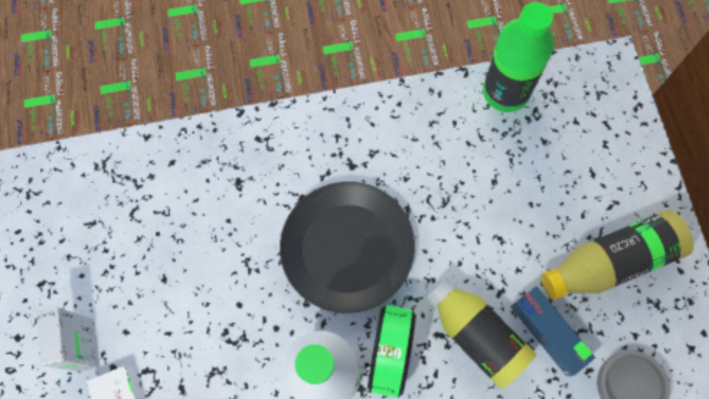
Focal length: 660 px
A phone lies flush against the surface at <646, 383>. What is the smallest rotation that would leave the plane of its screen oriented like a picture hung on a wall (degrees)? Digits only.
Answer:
90
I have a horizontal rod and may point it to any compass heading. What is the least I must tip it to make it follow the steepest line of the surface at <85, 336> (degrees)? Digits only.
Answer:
90
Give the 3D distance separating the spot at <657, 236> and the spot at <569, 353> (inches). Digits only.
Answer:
5.9
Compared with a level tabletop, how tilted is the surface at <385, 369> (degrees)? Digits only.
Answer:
30
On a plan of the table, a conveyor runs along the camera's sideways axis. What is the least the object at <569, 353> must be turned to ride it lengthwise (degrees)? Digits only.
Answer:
54
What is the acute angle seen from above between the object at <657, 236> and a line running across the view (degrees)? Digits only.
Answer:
22
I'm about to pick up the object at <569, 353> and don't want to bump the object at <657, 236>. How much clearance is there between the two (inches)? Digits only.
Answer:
0.2
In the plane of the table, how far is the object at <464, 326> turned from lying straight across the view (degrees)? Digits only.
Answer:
47
